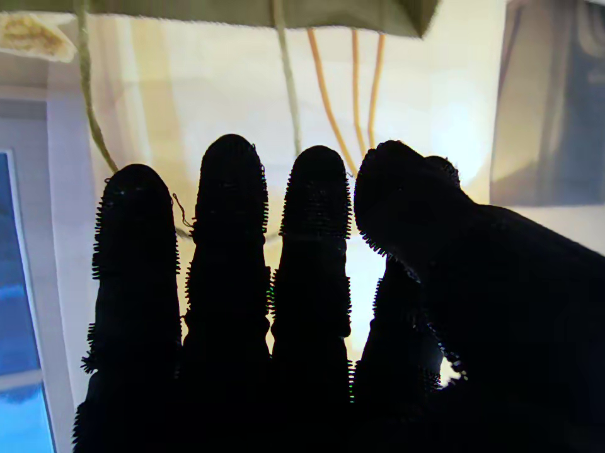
**Say which is more distant from the camera: the point at (226,48) or the point at (529,112).**
point at (529,112)

**Tell me which of the point at (279,120) and the point at (92,129) sits nearer to the lens.**
point at (92,129)

**In this picture, how far from the camera is the point at (397,136) in meters? Digits only.**
0.598

**Say whether the point at (477,94) is located less than 0.37 m from the camera that shot this. Return a boolean.**
false

